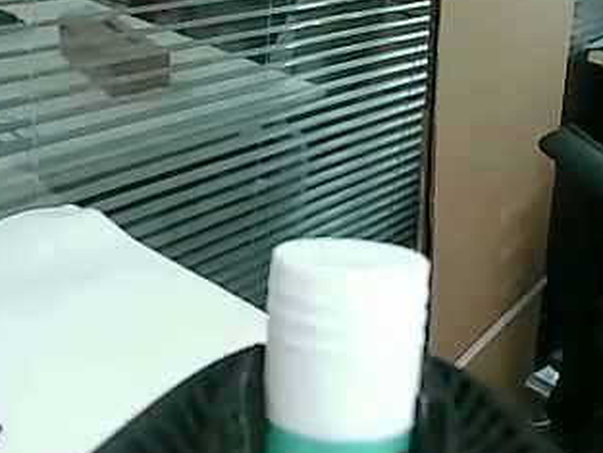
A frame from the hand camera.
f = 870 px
- camera depth of the spot at (x=513, y=446): 11.0 cm
- depth at the upright glue stick at (x=341, y=407): 12.1 cm
- depth to the spot at (x=37, y=265): 80.2 cm
- the spot at (x=316, y=184) distance from viewpoint: 124.4 cm
